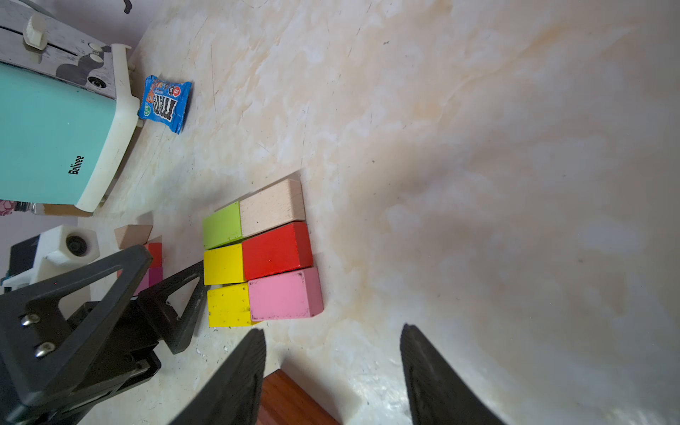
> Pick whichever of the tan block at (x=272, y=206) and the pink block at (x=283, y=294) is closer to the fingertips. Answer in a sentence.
Of the tan block at (x=272, y=206) and the pink block at (x=283, y=294), the one the claw is nearest to is the pink block.
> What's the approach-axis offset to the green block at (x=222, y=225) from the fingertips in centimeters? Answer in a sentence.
The axial distance from the jaws to the green block at (x=222, y=225) is 12.7cm.
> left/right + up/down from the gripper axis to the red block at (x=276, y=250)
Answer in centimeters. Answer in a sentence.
The in-plane displacement from the gripper axis to the red block at (x=276, y=250) amounts to 4.3cm left and 2.1cm down.
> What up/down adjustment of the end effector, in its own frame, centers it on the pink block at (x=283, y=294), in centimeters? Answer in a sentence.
The TCP, moving up or down in the end effector's frame to center on the pink block at (x=283, y=294), needs to go 4.2cm down.
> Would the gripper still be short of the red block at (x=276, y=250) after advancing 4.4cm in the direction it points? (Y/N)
Y
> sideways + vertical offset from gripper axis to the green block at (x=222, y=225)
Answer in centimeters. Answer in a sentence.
In the tool frame, pointing the fingers straight at the green block at (x=222, y=225) calls for a shift of 10.3cm left and 2.7cm down.
